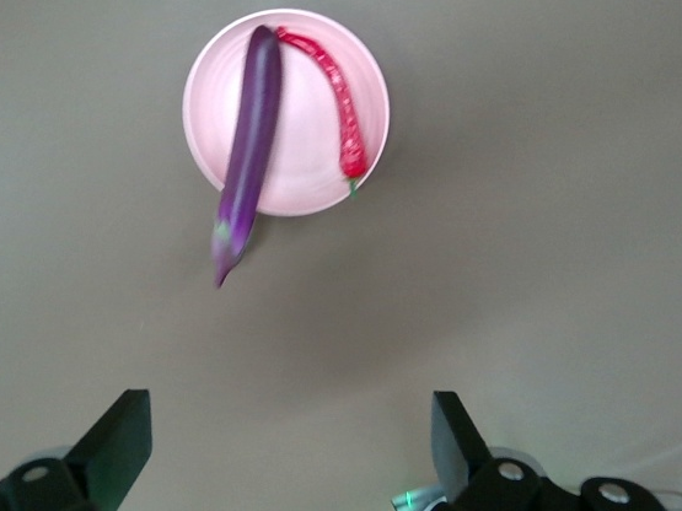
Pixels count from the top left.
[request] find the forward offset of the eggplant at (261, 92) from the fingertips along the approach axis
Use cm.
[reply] 29.1
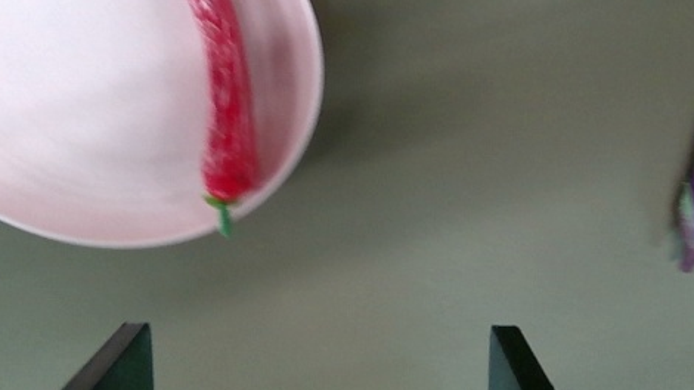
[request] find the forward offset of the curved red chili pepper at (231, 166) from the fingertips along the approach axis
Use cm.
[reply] 12.9
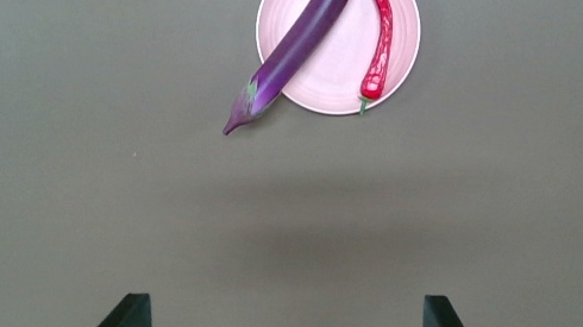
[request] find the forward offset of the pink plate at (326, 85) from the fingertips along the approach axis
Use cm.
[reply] 42.5
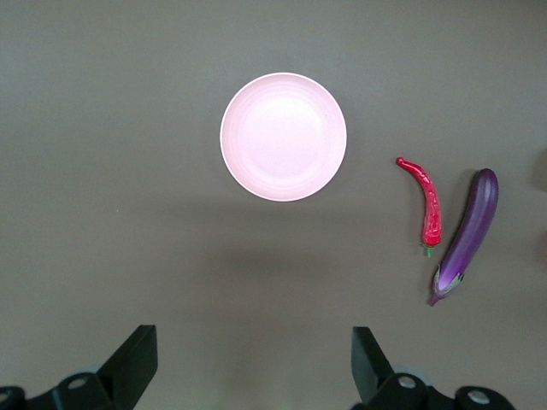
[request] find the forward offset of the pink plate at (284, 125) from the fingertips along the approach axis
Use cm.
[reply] 38.2
